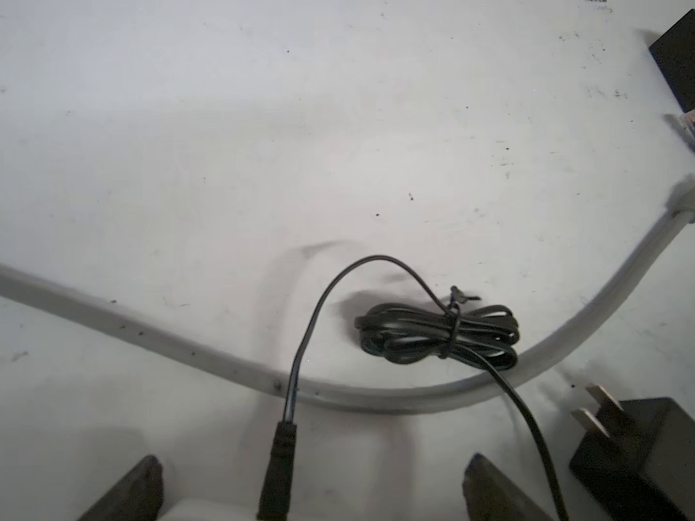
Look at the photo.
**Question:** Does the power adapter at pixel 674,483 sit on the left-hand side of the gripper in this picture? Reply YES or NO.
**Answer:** NO.

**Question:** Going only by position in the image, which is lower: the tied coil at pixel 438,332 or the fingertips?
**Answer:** In the image, the fingertips appear lower than the tied coil at pixel 438,332.

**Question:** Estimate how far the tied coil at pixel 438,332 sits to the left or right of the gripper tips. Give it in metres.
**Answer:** It's 0.04 m right.

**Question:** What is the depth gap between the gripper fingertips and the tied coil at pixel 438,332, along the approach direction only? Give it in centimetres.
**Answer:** Still 3 cm.

